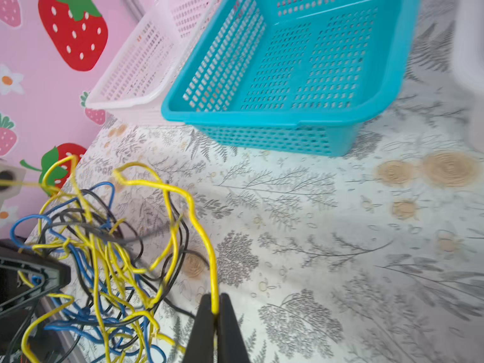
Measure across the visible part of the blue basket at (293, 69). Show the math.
Real size ≈ 25.6 cm
Edges: (177, 77), (402, 77)
Size in the image = 402 - 177 = 225 px
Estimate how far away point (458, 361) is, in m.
0.151
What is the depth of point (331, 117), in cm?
16.5
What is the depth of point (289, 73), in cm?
35.5
